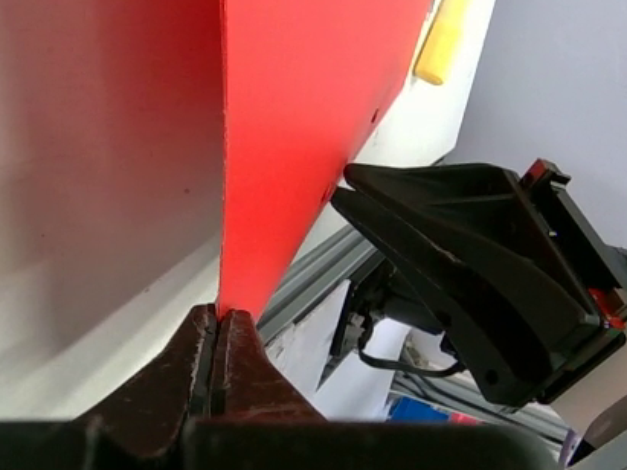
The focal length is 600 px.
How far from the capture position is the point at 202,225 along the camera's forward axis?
0.754 feet

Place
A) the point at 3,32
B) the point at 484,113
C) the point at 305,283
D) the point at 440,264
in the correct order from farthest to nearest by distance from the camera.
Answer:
the point at 484,113 > the point at 305,283 > the point at 440,264 > the point at 3,32

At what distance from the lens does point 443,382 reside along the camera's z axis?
870 mm

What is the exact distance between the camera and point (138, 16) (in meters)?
0.161

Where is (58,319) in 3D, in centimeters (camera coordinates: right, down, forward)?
(-7.5, 2.5, 16.8)

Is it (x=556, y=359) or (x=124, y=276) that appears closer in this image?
(x=124, y=276)

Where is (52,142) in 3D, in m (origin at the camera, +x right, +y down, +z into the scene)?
(-0.066, -0.023, 0.146)

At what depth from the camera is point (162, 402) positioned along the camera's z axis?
0.085 m

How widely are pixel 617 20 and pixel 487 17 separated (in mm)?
152

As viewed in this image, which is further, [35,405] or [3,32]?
[35,405]

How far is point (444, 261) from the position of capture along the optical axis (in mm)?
276

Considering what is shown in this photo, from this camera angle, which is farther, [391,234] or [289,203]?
[391,234]

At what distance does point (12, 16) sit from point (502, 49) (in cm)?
68.4

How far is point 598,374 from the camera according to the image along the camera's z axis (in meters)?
0.242

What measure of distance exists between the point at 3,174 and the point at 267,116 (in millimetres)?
64

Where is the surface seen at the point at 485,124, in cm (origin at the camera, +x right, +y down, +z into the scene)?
(20.7, -13.4, 76.0)

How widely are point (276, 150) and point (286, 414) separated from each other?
8.5 centimetres

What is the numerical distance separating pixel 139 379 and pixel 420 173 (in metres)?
0.227

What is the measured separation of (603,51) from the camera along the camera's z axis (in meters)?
0.689

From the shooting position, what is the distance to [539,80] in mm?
722

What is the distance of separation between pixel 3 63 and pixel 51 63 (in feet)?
0.046

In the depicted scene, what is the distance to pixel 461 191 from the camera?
30.4cm

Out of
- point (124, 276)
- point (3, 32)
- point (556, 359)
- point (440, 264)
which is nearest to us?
point (3, 32)
